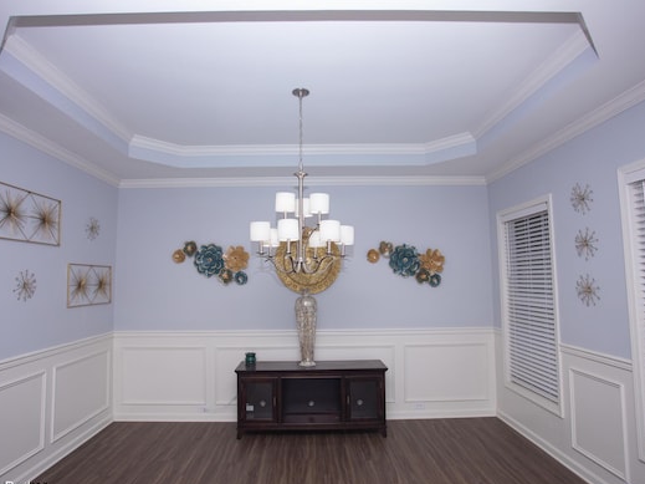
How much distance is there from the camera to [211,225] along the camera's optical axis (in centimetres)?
423

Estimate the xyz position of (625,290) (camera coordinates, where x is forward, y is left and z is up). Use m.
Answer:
(2.59, -1.94, -0.31)

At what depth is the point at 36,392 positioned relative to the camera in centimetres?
289

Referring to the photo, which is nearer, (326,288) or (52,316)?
(52,316)

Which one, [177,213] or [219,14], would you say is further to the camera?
[177,213]

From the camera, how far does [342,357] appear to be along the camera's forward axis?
417cm

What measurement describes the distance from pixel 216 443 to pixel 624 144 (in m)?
3.89

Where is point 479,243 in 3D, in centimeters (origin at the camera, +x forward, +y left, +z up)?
(440, -173, -2)

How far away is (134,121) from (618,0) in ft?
10.5

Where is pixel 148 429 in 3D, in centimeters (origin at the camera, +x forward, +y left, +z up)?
(376, 172, -186)

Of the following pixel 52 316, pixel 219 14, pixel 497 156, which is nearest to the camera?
pixel 219 14

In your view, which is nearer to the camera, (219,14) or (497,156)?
(219,14)

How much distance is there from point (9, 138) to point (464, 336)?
4.45m

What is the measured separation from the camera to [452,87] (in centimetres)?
281

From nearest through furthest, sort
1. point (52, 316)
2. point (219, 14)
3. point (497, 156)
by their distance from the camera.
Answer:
point (219, 14) < point (52, 316) < point (497, 156)

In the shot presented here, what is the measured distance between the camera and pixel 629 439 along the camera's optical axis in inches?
101

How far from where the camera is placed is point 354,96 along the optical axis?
2886mm

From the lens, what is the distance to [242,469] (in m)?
3.00

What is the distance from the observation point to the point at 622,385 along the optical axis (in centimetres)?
261

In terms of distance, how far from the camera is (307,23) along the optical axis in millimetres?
2083

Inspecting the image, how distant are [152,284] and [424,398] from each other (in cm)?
316

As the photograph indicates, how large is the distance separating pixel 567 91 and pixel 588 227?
1012 mm

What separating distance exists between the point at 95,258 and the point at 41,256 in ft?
2.46
